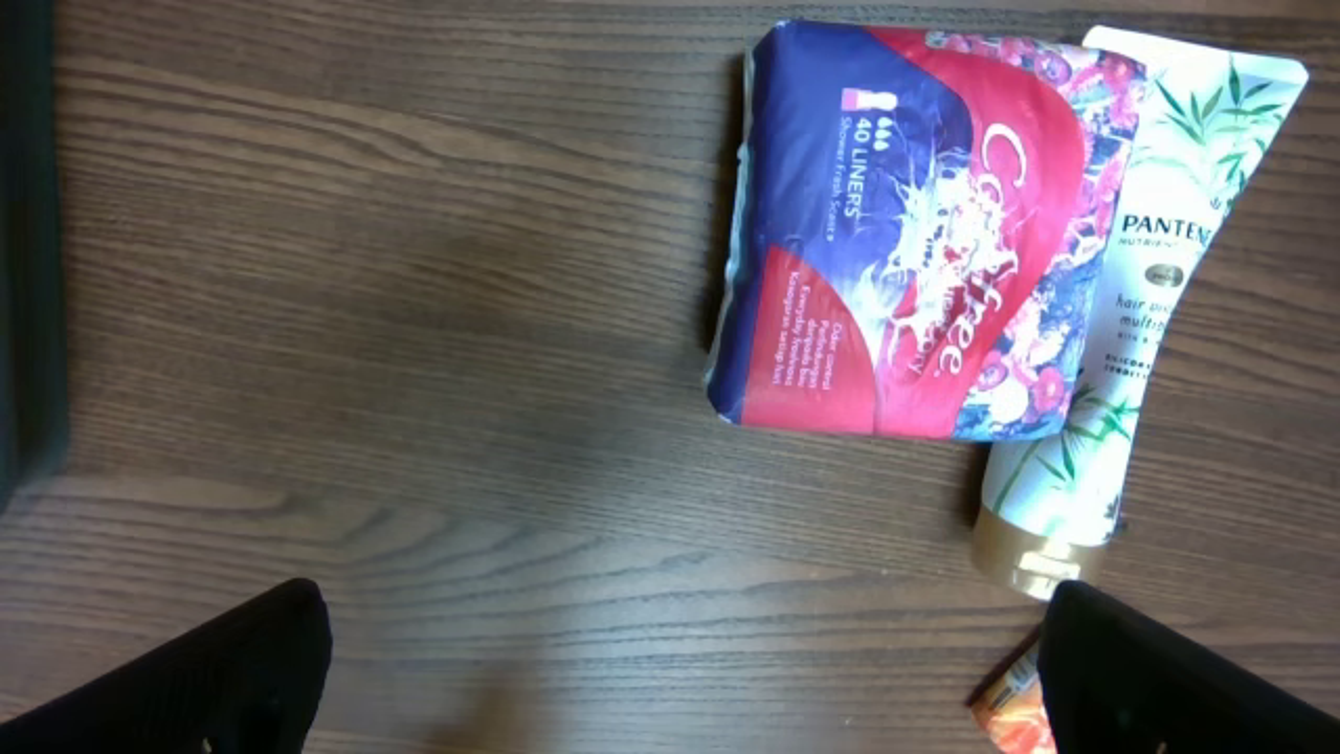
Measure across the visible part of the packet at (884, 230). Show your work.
Real span ≈ 12.0 cm
Endpoints: (735, 212), (1101, 258)
Apparent span = √((1101 − 735)² + (258 − 212)²) = 369 px
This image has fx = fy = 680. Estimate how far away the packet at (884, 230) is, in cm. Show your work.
Distance from the camera = focal length × real span / apparent span = 680 × 12.0 / 369 = 22.1 cm
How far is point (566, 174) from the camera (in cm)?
26.3
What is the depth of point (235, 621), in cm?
8.0
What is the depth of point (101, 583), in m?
0.300
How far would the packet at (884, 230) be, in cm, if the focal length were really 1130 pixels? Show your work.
Distance from the camera = focal length × real span / apparent span = 1130 × 12.0 / 369 = 36.7 cm
